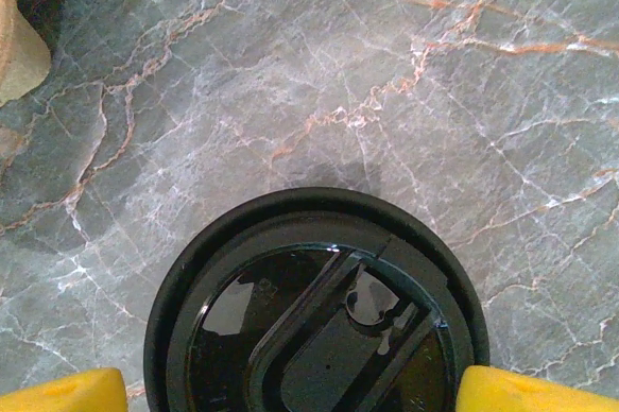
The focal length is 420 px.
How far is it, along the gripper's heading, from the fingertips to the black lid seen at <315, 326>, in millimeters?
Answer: That'd be 12 millimeters.
